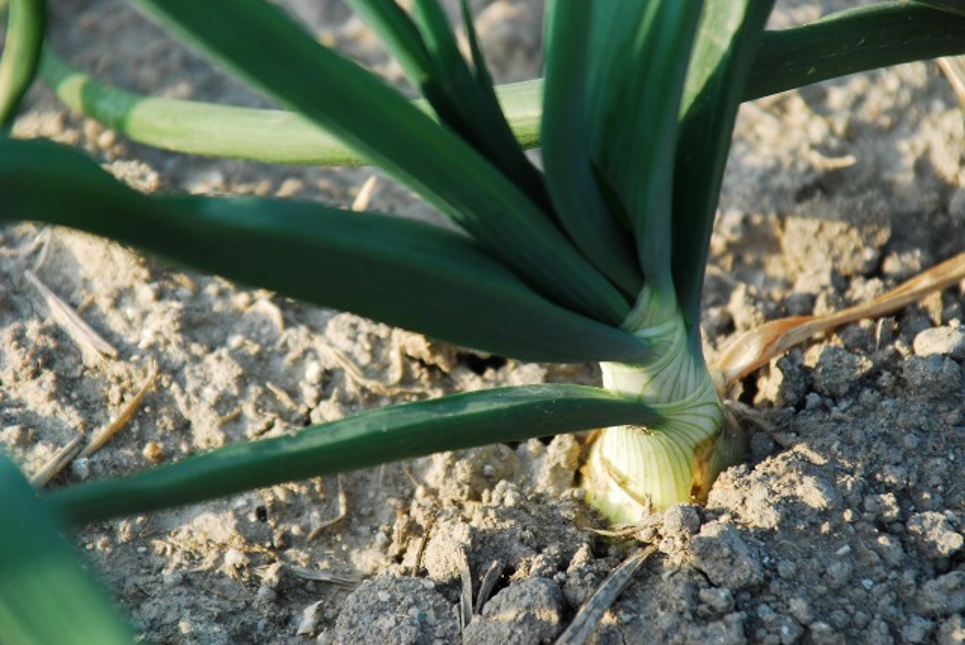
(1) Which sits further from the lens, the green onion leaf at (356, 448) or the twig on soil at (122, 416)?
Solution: The twig on soil
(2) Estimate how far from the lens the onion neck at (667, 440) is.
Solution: Approx. 48 cm
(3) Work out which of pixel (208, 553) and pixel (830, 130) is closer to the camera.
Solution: Pixel (208, 553)
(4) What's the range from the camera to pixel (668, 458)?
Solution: Approx. 48 cm
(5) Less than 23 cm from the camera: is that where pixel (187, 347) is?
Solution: No
